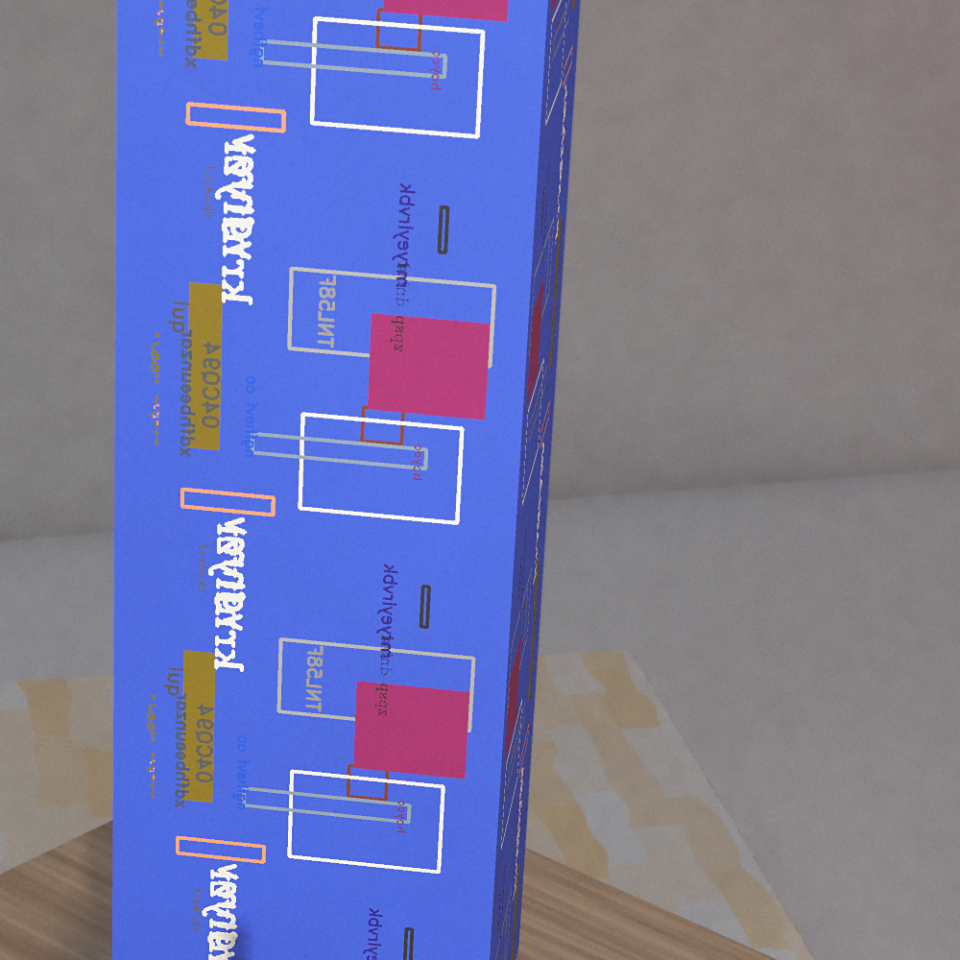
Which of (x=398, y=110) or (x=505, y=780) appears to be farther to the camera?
(x=505, y=780)

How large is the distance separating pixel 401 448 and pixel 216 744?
68 mm

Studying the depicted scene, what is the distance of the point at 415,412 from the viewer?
1.665 feet

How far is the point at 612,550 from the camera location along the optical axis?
3.522 meters

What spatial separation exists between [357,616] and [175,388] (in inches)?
2.02

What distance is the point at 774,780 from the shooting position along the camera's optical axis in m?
3.010

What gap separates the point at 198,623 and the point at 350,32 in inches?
4.35

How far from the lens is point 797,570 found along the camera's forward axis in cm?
349.6

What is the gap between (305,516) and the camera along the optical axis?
1.697 ft

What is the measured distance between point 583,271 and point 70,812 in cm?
203.7

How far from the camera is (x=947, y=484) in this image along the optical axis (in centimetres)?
376.8

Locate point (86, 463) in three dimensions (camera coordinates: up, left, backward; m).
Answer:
(0.019, 0.452, -3.453)

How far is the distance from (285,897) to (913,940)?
7.414 feet

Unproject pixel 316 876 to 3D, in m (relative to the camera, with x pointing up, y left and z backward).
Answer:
(-0.072, 0.030, -0.544)

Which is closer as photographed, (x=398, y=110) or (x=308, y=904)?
(x=398, y=110)

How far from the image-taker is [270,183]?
0.495 m

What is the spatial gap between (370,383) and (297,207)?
1.29 inches

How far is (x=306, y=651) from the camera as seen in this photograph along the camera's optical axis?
52.7 centimetres

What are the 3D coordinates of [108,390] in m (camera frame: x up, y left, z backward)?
(0.103, 0.424, -3.426)

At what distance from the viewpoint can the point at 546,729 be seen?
5.592 feet
